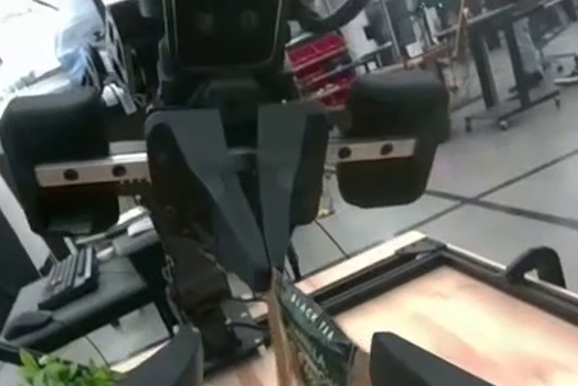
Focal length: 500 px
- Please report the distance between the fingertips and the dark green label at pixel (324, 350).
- 2.4 cm
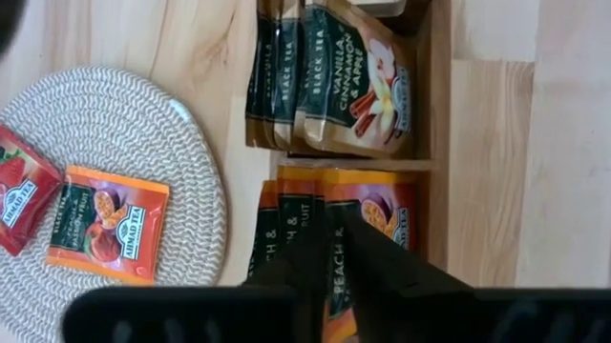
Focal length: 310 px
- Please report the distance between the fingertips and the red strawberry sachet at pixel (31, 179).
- 21.8 cm
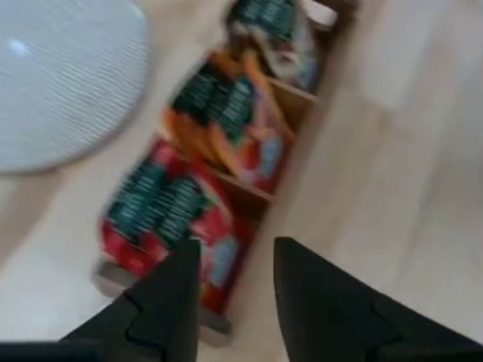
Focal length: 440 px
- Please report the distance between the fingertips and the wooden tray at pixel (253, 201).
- 14.4 cm
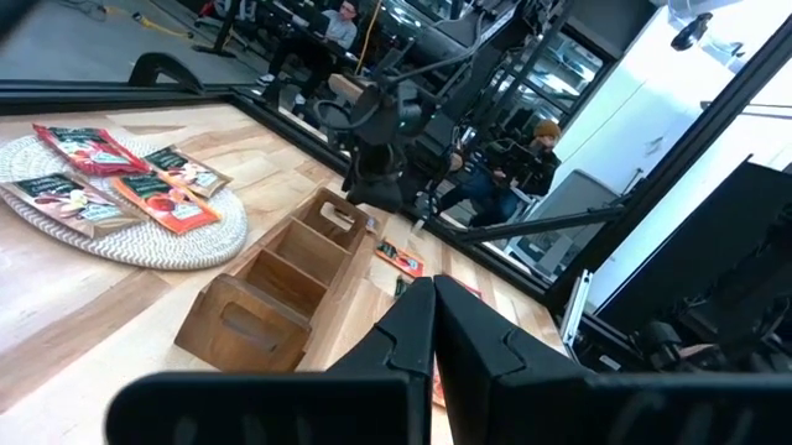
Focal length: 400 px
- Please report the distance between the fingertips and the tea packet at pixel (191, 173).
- 39.7 cm
